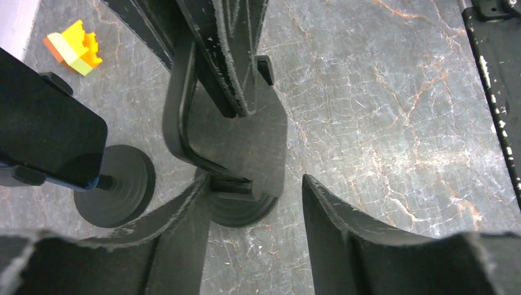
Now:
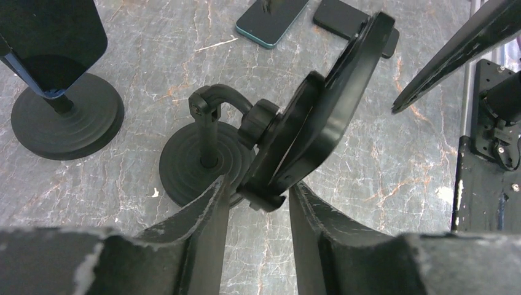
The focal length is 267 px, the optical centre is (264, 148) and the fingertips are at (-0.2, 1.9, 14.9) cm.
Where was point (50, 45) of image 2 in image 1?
[67, 153]
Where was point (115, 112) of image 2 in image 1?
[145, 166]
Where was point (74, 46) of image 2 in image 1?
[82, 141]
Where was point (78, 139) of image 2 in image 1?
[131, 201]
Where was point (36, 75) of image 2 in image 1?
[72, 180]
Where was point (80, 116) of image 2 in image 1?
[122, 183]
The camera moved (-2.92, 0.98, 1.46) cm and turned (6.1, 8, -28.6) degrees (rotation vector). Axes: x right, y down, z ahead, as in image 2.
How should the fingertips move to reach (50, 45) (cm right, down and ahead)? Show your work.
In image 1: (67, 153)
Lens distortion: small
With the camera's turn undone = (67, 153) rotated by (-6.1, -8, 28.6) degrees = (25, 67)
Parallax in x = 25 - 50 = -25 px
Pixels from centre = 25 - 264 = -239 px
Depth = (focal length * move right - pixels from centre * move ahead) / parallax = (267 * (-2.92) - (-239) * 1.46) / (-25) = (-779.64 - (-348.94)) / (-25) = -430.7 / (-25) = 17.2 cm
Right of the camera ≈ -14.0 cm
Down from the camera ≈ -6.7 cm
From the fingertips = (right, down, depth) - fingertips = (-14.0, -6.7, 17.2) - (-0.2, 1.9, 14.9) = (-13.8, -8.6, 2.3) cm
Would the fingertips close on that exact spot? no
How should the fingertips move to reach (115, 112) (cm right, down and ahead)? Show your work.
In image 1: (145, 166)
Lens distortion: small
With the camera's turn undone = (145, 166) rotated by (-6.1, -8, 28.6) degrees = (98, 122)
Parallax in x = 98 - 115 = -17 px
Pixels from centre = 98 - 264 = -166 px
Depth = (focal length * move right - pixels from centre * move ahead) / parallax = (267 * (-2.92) - (-166) * 1.46) / (-17) = (-779.64 - (-242.36)) / (-17) = -537.28 / (-17) = 31.6 cm
Right of the camera ≈ -17.9 cm
Down from the camera ≈ -4.3 cm
From the fingertips = (right, down, depth) - fingertips = (-17.9, -4.3, 31.6) - (-0.2, 1.9, 14.9) = (-17.7, -6.2, 16.7) cm
Would the fingertips close on that exact spot? no
